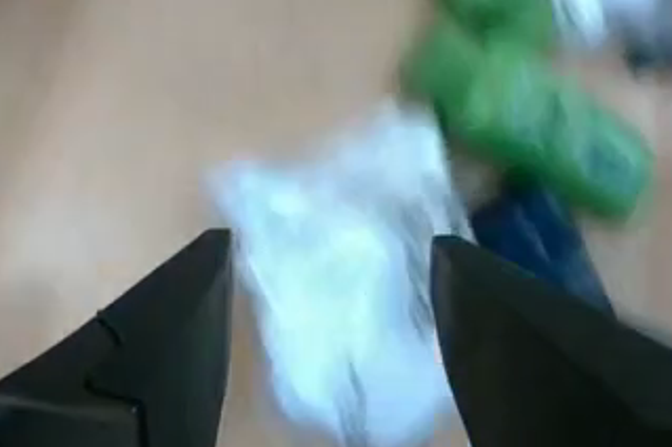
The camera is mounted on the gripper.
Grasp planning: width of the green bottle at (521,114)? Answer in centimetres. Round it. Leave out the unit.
3
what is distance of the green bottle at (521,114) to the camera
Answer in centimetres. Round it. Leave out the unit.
21
